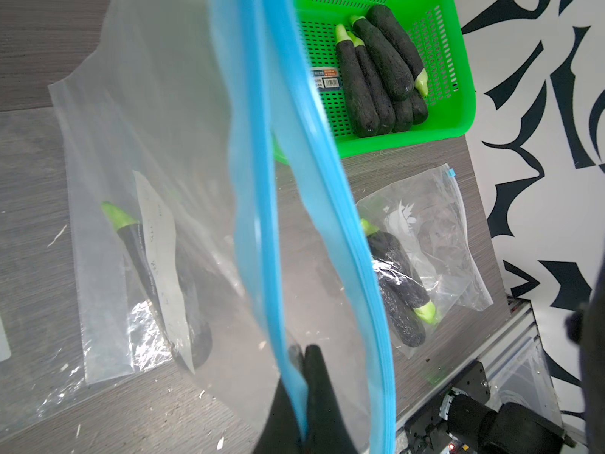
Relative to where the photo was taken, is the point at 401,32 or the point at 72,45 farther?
the point at 401,32

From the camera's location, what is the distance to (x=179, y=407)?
0.28 meters

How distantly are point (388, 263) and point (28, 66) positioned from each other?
42.8cm

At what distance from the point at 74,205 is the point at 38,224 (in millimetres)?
31

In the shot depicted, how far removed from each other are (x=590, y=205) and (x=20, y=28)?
32.35 inches

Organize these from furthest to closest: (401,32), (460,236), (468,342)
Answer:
(468,342), (460,236), (401,32)

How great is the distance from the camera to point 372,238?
1.096 ft

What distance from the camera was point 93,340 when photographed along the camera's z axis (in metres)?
0.25

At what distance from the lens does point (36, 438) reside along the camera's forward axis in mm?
228

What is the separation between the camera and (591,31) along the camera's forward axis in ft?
1.28

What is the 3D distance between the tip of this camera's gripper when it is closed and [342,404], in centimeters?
33.3

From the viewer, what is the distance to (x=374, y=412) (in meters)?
0.10

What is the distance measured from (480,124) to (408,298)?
17.63 inches

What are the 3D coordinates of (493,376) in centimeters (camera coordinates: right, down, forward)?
(37.0, 27.1, 50.6)

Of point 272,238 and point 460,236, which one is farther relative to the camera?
point 460,236

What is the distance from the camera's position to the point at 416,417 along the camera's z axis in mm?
410

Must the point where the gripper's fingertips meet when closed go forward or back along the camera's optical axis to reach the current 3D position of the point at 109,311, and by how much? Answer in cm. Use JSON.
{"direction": "forward", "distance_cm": 15.6}

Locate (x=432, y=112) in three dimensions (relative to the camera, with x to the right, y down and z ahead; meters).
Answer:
(0.215, -0.180, 0.420)

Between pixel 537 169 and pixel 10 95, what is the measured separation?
77.9 centimetres

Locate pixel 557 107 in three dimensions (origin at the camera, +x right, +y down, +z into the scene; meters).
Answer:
(0.451, -0.199, 0.449)

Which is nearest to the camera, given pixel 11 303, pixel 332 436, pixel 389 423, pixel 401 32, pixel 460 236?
pixel 332 436

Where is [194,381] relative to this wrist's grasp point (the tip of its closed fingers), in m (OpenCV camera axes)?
(-0.118, 0.113, 0.188)

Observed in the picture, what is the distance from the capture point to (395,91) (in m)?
0.37

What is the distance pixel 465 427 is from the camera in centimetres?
39.6

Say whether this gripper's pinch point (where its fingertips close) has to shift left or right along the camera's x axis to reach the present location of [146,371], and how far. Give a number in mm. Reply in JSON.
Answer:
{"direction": "left", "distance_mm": 161}

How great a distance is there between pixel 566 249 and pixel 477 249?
0.16 metres

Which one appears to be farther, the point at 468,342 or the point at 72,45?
the point at 468,342
